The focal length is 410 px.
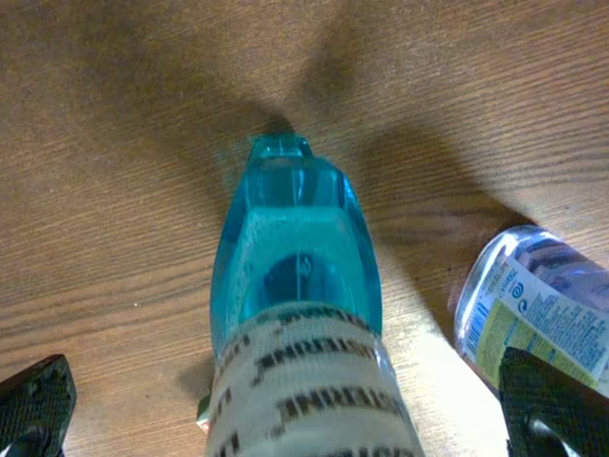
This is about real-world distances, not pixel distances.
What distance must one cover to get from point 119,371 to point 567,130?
27.7cm

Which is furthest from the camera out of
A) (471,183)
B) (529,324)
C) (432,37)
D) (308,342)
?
(471,183)

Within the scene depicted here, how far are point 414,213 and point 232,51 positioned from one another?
0.123 meters

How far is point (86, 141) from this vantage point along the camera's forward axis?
199mm

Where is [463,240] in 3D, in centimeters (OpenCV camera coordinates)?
(8.5, 0.6, 22.8)

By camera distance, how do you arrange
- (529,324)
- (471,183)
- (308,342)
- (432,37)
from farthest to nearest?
(471,183) > (432,37) > (529,324) > (308,342)

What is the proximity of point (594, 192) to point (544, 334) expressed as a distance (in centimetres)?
10.1

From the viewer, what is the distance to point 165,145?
0.203 m

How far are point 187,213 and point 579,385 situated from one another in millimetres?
179

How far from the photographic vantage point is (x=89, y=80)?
0.191 metres

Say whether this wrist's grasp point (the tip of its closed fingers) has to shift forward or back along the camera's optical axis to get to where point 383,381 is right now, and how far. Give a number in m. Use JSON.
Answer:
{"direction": "back", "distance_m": 0.035}

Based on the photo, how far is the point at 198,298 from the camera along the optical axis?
0.227 m

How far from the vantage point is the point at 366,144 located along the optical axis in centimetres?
21.0

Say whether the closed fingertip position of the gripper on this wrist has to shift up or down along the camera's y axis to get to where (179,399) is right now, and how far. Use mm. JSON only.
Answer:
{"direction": "down", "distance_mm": 69}

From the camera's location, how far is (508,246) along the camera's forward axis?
21.2 cm

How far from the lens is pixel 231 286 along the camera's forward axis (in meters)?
0.083

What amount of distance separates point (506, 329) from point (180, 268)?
16.2cm

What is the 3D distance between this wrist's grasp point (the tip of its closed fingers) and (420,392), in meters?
0.188

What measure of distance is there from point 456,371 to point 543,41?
18.1cm

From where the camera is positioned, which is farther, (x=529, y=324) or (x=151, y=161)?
(x=151, y=161)

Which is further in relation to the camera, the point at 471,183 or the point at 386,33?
the point at 471,183

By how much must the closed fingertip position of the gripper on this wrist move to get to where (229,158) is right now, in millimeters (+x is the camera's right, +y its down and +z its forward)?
(-30, -70, 113)

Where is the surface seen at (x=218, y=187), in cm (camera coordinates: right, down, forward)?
(-4.5, -2.1, 21.0)

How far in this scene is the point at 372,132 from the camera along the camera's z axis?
209 mm

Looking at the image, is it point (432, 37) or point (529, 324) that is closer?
point (529, 324)

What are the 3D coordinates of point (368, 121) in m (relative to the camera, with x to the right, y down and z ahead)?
(0.031, -0.053, 0.207)

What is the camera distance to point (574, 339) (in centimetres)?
15.6
